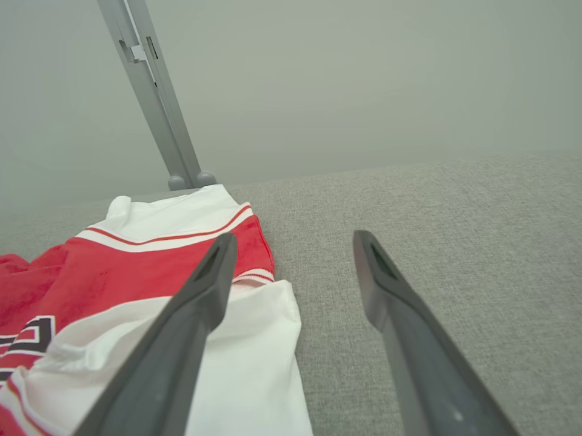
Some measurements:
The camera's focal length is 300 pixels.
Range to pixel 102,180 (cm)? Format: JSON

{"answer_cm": 66.5}

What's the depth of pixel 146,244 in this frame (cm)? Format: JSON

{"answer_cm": 24.4}

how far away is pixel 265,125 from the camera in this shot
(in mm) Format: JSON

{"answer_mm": 585}

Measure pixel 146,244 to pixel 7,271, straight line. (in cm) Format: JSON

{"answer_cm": 9.6}

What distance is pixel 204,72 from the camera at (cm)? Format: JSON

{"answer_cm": 52.6}

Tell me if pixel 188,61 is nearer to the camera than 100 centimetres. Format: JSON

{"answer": true}

